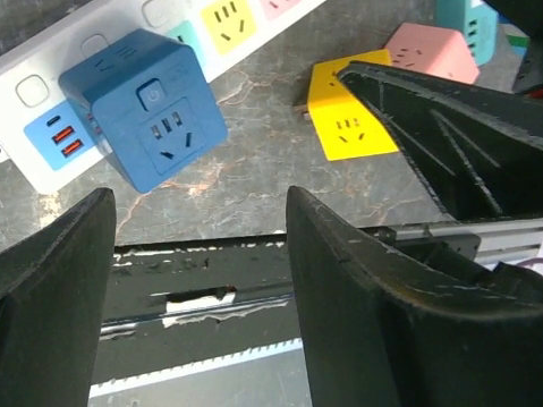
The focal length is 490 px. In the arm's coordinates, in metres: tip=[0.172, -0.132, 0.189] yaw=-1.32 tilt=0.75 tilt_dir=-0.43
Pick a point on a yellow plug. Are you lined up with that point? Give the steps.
Yellow plug: at (351, 135)
Where the gripper would land, going straight down: (96, 121)
Error right in the image: about 0.204 m
Error up in the image: about -0.052 m
Image right, in the arm's axes = (cos(yaw), sin(yaw)) = (cos(-1.32), sin(-1.32)) = (0.248, -0.969)
Image up, in the arm's axes = (-sin(yaw), cos(yaw)) = (0.969, 0.248)
Move = error right * image right + error up * image up = 0.204 * (0.248, -0.969) + (-0.052) * (0.969, 0.248) = (0.000, -0.211) m
New position = tip + move = (0.172, -0.132) + (0.000, -0.211) = (0.172, -0.343) m
Distance to move = sqrt(0.000^2 + (-0.211)^2) = 0.211 m
Lined up (within 0.02 m)? 0.211 >= 0.02, so no
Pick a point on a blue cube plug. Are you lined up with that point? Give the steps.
Blue cube plug: at (135, 85)
Where the gripper would land, going straight down: (96, 121)
Error right in the image: about 0.020 m
Error up in the image: about 0.014 m
Image right, in the arm's axes = (cos(yaw), sin(yaw)) = (cos(-1.32), sin(-1.32)) = (0.248, -0.969)
Image up, in the arm's axes = (-sin(yaw), cos(yaw)) = (0.969, 0.248)
Move = error right * image right + error up * image up = 0.020 * (0.248, -0.969) + 0.014 * (0.969, 0.248) = (0.019, -0.016) m
New position = tip + move = (0.172, -0.132) + (0.019, -0.016) = (0.191, -0.148) m
Distance to move = sqrt(0.019^2 + (-0.016)^2) = 0.025 m
Lined up (within 0.02 m)? 0.025 >= 0.02, so no
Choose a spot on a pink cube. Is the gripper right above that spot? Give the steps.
Pink cube: at (425, 48)
Where the gripper would land, going straight down: (96, 121)
Error right in the image: about 0.297 m
Error up in the image: about 0.004 m
Image right, in the arm's axes = (cos(yaw), sin(yaw)) = (cos(-1.32), sin(-1.32)) = (0.248, -0.969)
Image up, in the arm's axes = (-sin(yaw), cos(yaw)) = (0.969, 0.248)
Move = error right * image right + error up * image up = 0.297 * (0.248, -0.969) + 0.004 * (0.969, 0.248) = (0.078, -0.287) m
New position = tip + move = (0.172, -0.132) + (0.078, -0.287) = (0.250, -0.419) m
Distance to move = sqrt(0.078^2 + (-0.287)^2) = 0.297 m
Lined up (within 0.02 m)? 0.297 >= 0.02, so no
